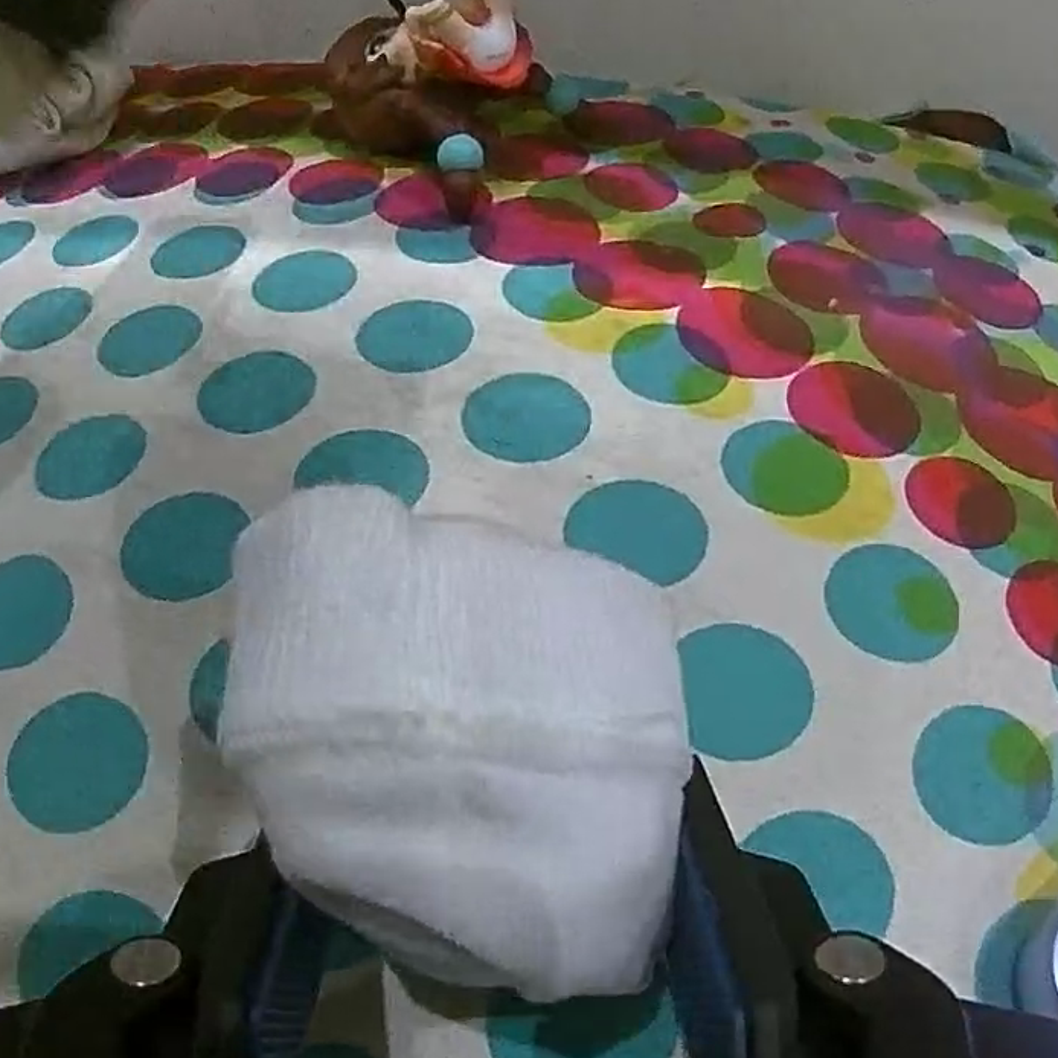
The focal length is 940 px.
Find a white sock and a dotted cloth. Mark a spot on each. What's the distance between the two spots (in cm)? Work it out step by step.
White sock: pixel (458, 735), depth ≈ 8.0 cm
Dotted cloth: pixel (991, 480), depth ≈ 16.5 cm
Gap across the image ≈ 10.4 cm
Depth gap = 16.5 − 8.0 = 8.5 cm
Straight-line distance = √(gap across the image² + depth gap²) = √(10.4² + 8.5²) = 13.4 cm
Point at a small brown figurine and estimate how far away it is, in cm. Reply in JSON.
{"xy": [406, 81], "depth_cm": 22.1}
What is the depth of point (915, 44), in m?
0.25
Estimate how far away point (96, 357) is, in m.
0.19
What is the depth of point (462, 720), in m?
0.08
